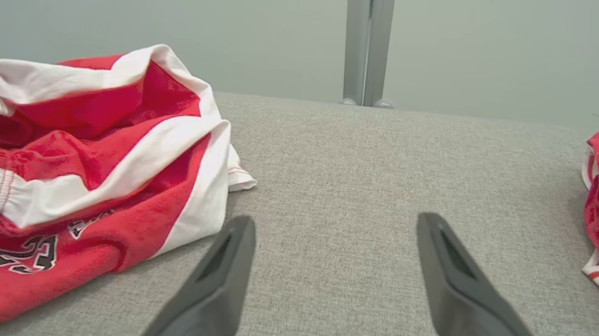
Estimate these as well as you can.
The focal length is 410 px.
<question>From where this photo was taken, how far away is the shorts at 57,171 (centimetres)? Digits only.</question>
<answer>22.4</answer>
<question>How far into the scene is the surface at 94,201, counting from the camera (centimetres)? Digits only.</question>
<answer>21.4</answer>
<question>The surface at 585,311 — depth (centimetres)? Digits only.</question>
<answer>19.4</answer>
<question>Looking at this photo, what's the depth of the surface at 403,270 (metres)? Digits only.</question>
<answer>0.217</answer>
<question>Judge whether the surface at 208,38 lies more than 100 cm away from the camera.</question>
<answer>No.</answer>
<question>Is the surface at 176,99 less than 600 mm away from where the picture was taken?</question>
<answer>Yes.</answer>
